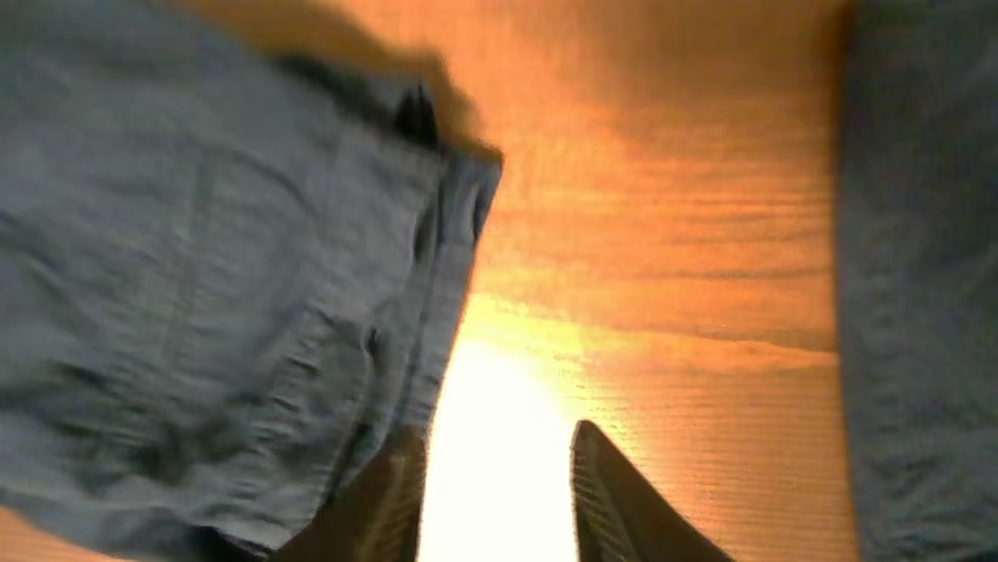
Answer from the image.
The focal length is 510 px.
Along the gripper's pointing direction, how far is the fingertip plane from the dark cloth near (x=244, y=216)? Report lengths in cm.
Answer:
18.5 cm.
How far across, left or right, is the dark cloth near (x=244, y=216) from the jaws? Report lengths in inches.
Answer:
Left 5.3 in.
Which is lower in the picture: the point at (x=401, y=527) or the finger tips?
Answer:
The point at (x=401, y=527).
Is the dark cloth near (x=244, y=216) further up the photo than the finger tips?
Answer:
Yes.
